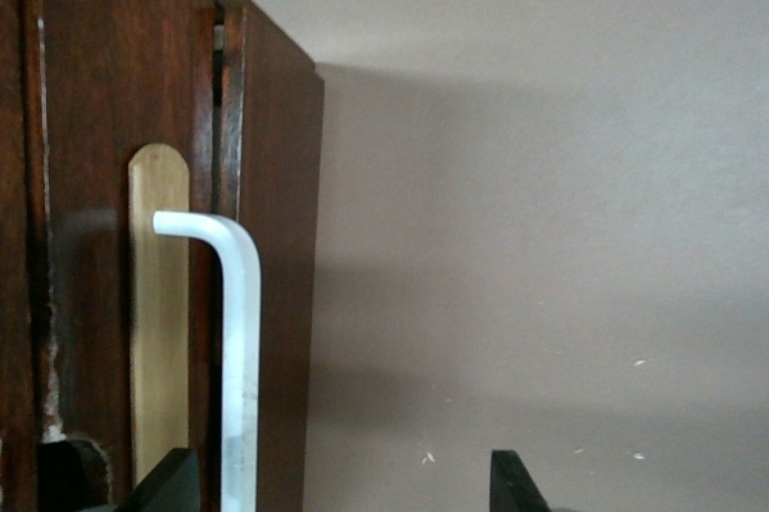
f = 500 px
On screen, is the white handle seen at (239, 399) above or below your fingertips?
Above
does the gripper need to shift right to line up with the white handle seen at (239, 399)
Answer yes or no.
No
